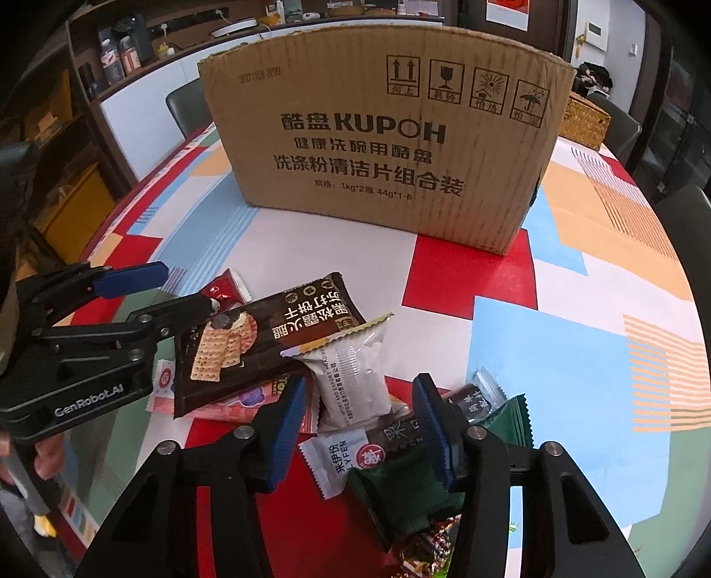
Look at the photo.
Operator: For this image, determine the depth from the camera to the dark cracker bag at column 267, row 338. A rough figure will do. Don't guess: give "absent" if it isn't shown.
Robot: 141 millimetres.
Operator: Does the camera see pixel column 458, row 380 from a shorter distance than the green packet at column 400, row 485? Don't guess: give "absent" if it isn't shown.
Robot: No.
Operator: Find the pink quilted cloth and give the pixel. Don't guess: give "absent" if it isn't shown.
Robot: absent
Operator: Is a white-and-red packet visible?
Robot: Yes.
